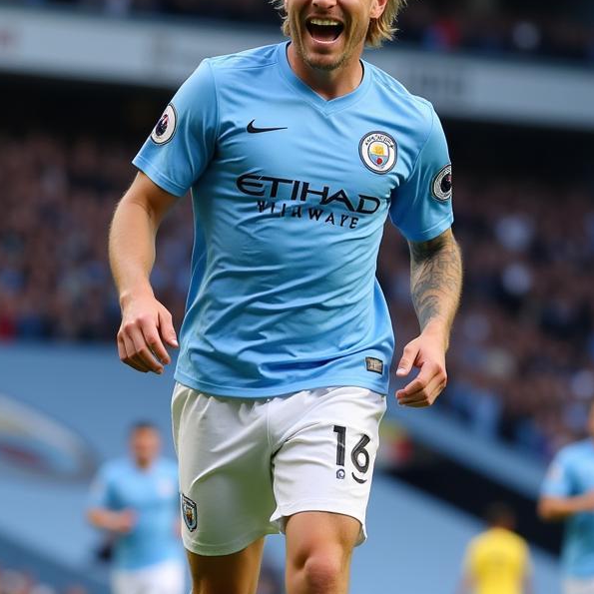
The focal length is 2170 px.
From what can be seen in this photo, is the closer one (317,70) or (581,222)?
(317,70)

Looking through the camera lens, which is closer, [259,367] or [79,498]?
[259,367]

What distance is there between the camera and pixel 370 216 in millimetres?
6906

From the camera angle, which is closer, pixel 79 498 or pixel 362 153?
pixel 362 153

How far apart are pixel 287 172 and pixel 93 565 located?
75.6 feet

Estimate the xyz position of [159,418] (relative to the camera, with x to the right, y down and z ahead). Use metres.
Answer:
(-2.24, 1.98, 35.12)

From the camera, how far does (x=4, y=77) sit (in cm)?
4304

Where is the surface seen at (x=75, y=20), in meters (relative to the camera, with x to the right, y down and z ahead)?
(-4.22, -5.26, 41.27)

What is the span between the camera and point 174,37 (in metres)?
42.1

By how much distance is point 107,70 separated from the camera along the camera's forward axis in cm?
4164

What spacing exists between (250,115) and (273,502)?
1.23m

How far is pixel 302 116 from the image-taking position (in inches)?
271

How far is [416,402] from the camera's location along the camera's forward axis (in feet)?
21.9

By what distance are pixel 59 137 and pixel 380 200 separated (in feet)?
125

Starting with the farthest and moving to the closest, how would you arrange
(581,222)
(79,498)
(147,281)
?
(581,222), (79,498), (147,281)

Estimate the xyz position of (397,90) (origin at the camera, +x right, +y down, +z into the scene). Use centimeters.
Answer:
(33, -68, 720)

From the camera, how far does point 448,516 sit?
35.7 m

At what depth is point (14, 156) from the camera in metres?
39.1

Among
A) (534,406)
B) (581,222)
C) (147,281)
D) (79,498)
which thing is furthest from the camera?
(581,222)

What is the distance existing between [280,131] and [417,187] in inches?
23.6

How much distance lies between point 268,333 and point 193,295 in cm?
38

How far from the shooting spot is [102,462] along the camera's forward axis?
1301 inches

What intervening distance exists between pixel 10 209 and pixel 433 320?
3025cm
